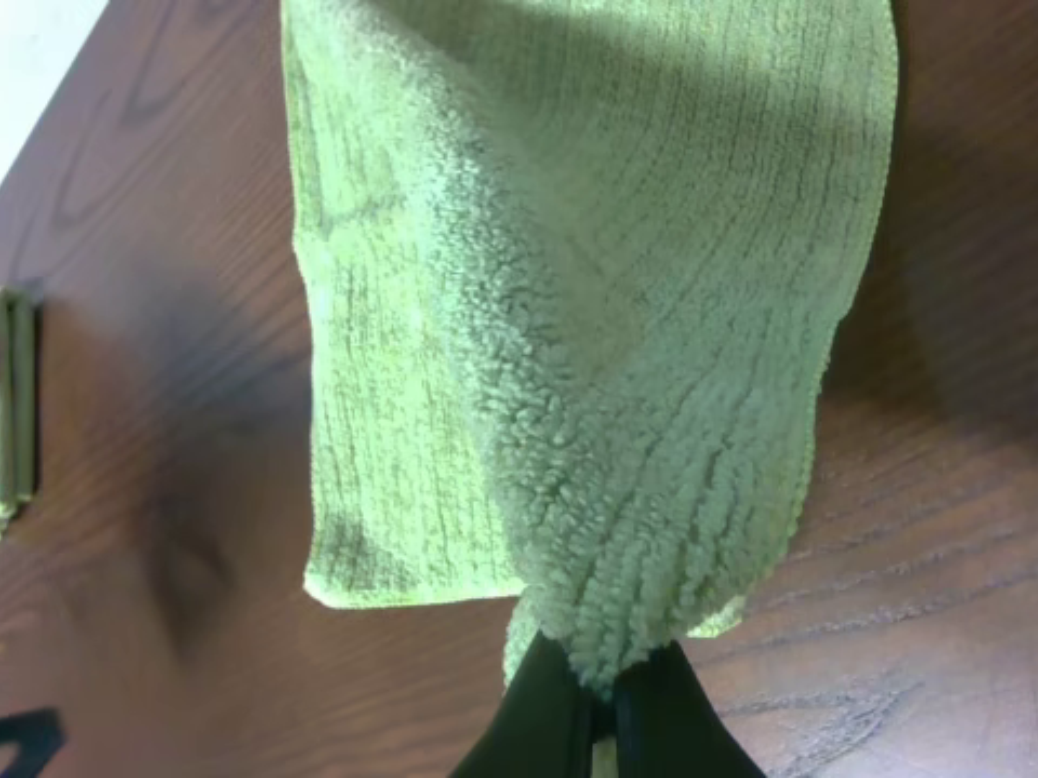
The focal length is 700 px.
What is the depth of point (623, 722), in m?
0.06
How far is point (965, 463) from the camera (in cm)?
15.8
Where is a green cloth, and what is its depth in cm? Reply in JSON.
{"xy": [3, 487], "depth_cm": 44.1}
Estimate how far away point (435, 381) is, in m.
0.25
